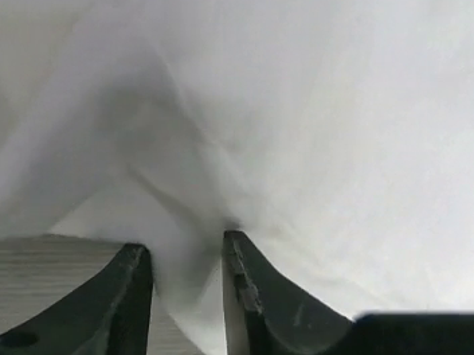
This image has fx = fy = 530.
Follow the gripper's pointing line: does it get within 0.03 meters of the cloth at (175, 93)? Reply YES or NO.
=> NO
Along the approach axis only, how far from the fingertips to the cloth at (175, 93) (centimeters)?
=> Something like 1.5 centimeters.
